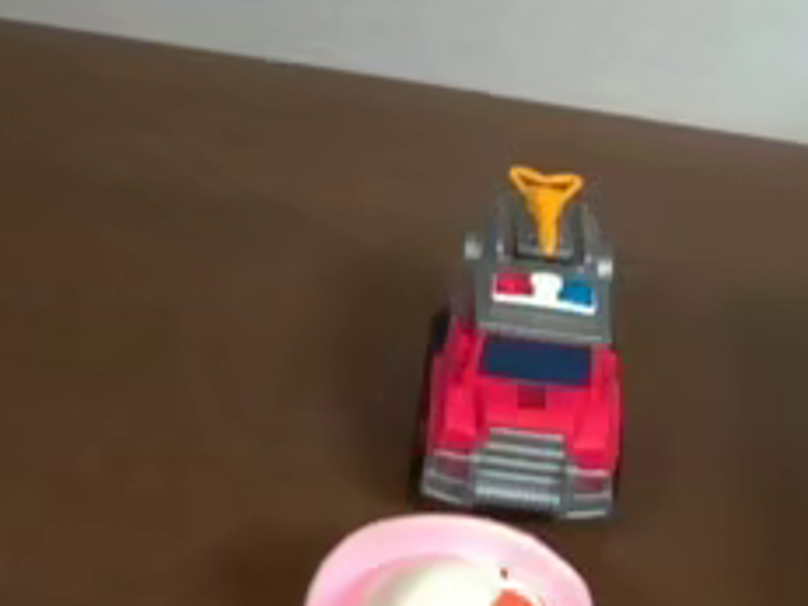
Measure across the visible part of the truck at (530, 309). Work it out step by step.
Real size ≈ 10.4 cm
Endpoints: (514, 509), (542, 178)
Size in the image = √((542 − 514)² + (509 − 178)²) = 332 px
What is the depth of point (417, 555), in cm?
25.8
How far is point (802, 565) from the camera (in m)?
0.341
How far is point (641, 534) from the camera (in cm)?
34.3
